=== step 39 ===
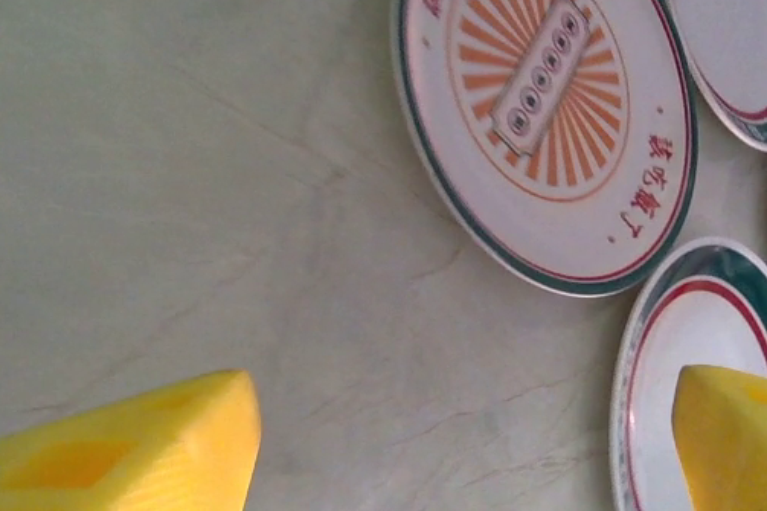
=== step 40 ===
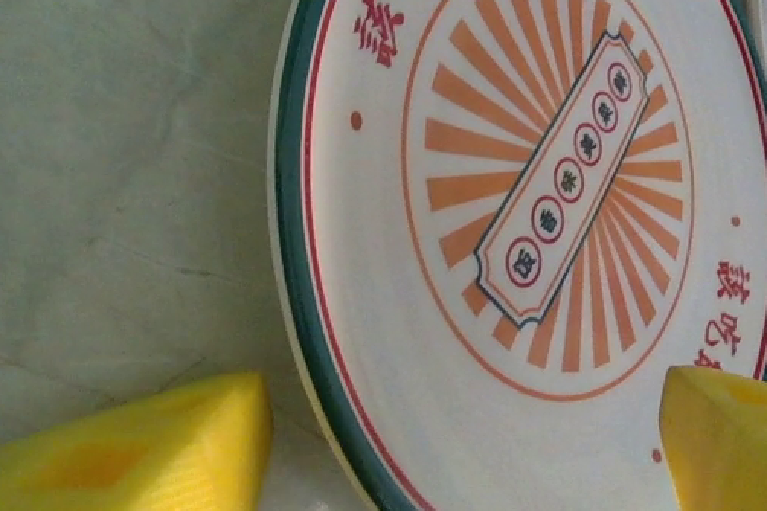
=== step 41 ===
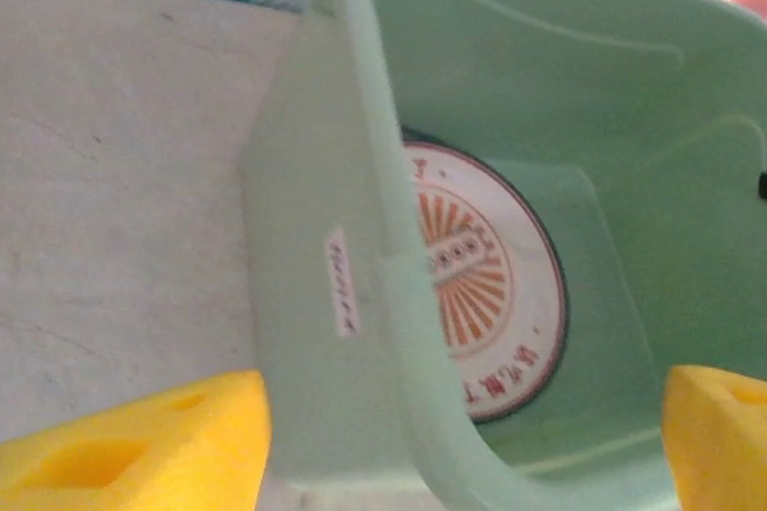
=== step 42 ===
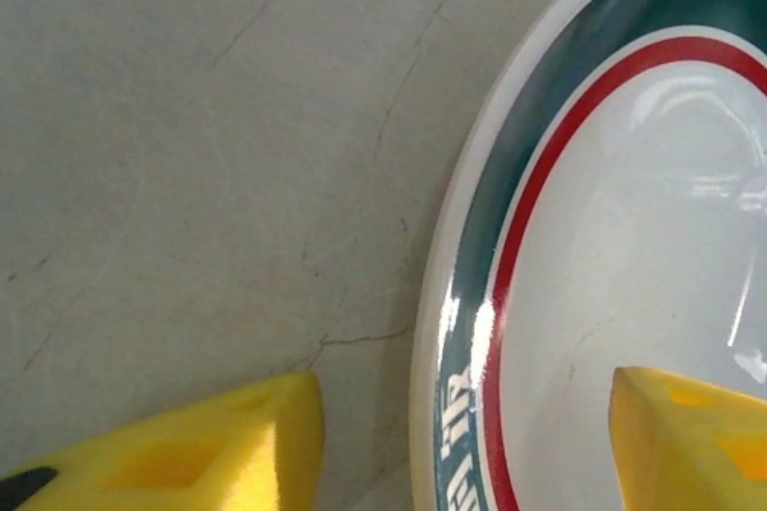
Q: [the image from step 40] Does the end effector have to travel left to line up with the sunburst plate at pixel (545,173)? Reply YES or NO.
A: NO
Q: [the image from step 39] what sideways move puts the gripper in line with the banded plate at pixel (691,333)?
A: right by 11.4 cm
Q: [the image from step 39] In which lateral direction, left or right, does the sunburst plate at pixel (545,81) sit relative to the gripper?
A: right
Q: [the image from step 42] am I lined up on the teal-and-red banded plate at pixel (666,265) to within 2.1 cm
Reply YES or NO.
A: NO
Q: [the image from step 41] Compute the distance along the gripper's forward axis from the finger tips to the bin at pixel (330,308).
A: 11.1 cm
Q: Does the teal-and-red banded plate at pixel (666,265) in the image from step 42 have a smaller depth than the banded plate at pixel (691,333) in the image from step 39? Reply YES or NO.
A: YES
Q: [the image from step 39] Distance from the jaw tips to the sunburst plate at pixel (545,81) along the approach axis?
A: 18.4 cm
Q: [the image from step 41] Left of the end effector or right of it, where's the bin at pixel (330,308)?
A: left
